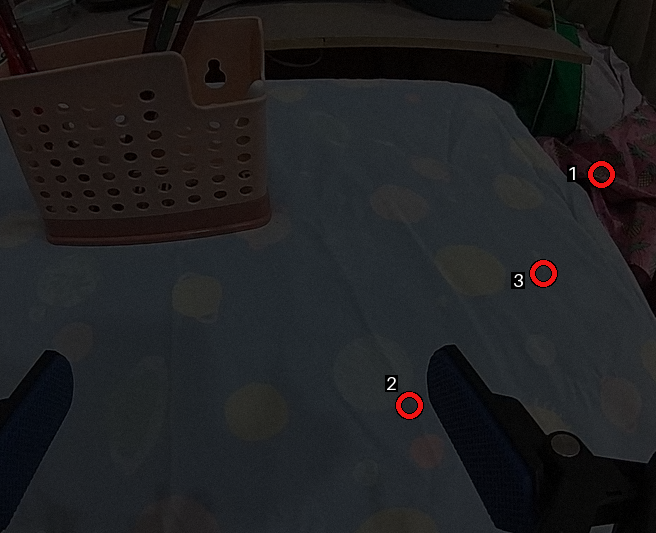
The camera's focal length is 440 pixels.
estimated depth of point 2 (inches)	9.3
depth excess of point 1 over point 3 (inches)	16.4
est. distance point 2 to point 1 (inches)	28.9
